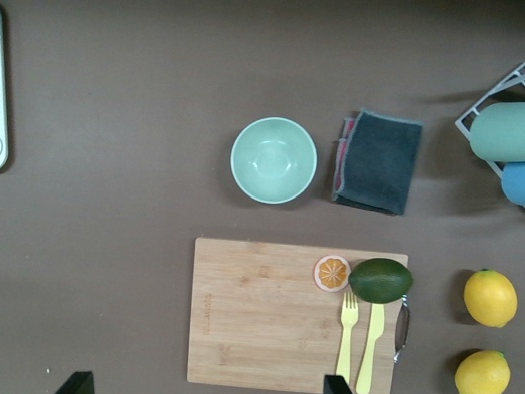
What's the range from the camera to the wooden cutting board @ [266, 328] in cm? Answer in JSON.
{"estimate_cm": 61.8}
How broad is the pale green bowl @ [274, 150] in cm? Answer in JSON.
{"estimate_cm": 12.1}
